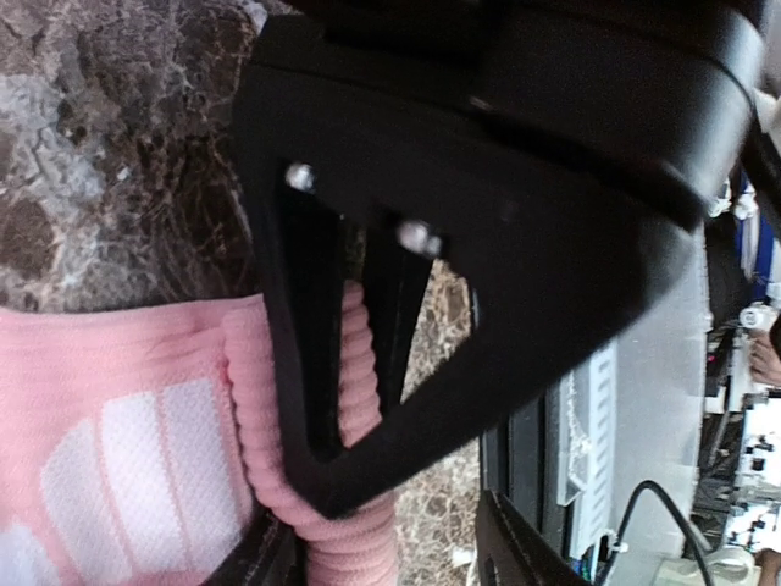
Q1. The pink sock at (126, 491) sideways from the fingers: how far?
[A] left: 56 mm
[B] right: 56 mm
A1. A

